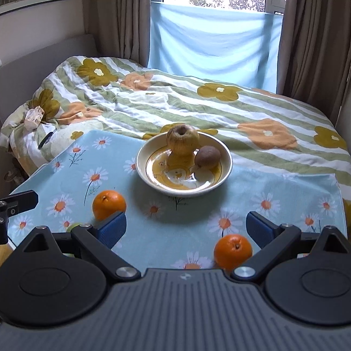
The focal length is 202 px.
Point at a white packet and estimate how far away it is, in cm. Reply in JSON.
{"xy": [34, 116], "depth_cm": 87.9}
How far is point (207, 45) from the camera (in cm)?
142.5
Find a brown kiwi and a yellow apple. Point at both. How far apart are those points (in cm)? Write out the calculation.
Brown kiwi: at (207, 157), depth ≈ 40.7 cm
Yellow apple: at (182, 142), depth ≈ 41.5 cm
Offset in the image plane ≈ 6.0 cm
Depth offset = 41.5 - 40.7 = 0.8 cm
Straight-line distance = √(offset in the image plane² + depth offset²) = √(6.0² + 0.8²) = 6.1 cm
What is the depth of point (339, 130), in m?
1.119
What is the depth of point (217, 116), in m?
0.960
